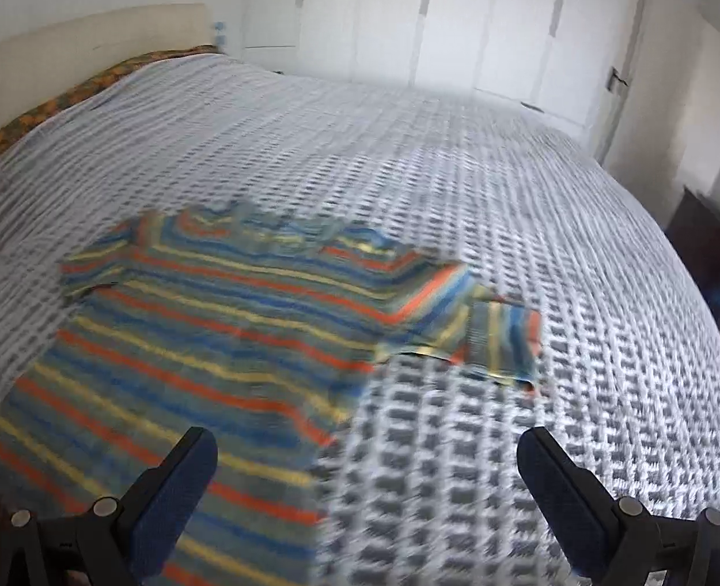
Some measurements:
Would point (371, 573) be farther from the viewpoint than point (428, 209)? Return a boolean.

false

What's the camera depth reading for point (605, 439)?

~319 mm

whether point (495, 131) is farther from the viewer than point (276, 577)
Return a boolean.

true

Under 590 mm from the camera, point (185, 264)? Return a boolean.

true

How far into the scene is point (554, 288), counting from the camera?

~510 mm

